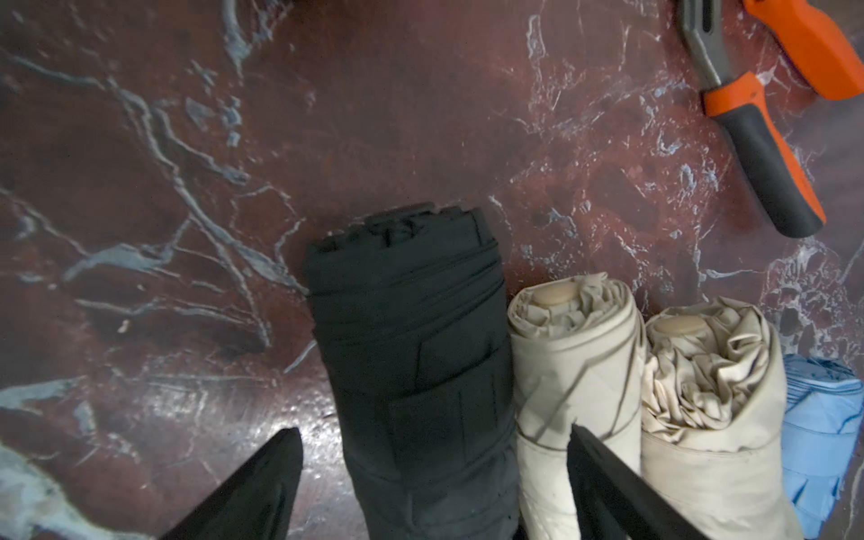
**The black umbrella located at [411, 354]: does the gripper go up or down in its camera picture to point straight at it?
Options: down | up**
up

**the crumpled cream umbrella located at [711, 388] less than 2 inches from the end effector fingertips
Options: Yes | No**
No

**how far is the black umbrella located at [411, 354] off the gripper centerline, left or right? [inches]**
left by 0.2 inches

